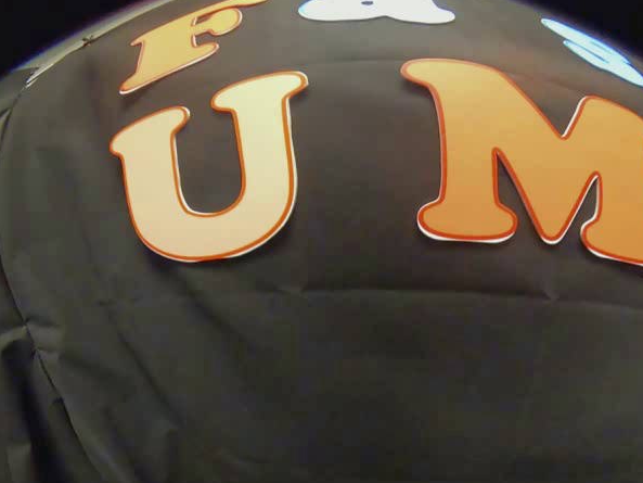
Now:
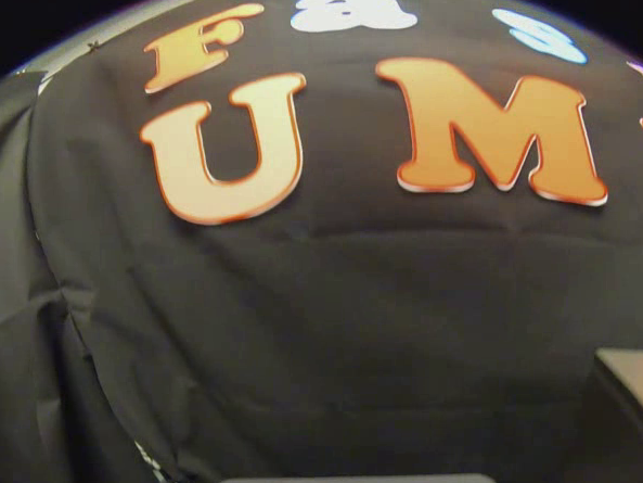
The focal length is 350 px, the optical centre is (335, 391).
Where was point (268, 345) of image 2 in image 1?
[251, 405]
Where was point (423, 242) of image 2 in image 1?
[441, 304]
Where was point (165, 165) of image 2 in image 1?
[135, 185]
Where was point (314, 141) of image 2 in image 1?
[313, 164]
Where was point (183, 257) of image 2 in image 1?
[158, 297]
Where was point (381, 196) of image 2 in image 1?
[394, 244]
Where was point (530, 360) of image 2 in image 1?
[543, 439]
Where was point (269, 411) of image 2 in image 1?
[251, 468]
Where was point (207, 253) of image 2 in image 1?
[184, 296]
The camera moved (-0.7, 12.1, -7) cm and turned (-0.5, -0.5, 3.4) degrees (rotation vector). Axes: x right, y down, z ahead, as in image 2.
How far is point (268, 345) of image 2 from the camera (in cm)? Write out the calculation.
Same point in image 1: (251, 405)
Lens distortion: too large to triangulate
Depth by eye ~ 61.1 cm
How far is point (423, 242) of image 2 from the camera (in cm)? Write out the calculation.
Same point in image 1: (441, 304)
Lens distortion: too large to triangulate
Depth by eye ~ 45.7 cm
